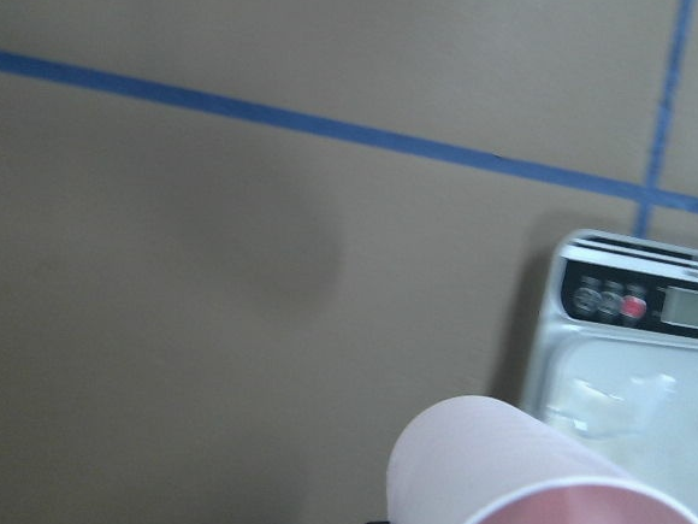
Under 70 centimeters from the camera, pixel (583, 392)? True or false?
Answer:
true
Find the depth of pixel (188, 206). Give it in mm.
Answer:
292 millimeters
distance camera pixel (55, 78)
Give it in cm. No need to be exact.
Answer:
28 centimeters
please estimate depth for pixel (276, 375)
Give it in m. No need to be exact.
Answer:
0.31 meters
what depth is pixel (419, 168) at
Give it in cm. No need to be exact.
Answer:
31 centimeters
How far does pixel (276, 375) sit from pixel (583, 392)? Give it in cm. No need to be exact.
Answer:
17 centimeters
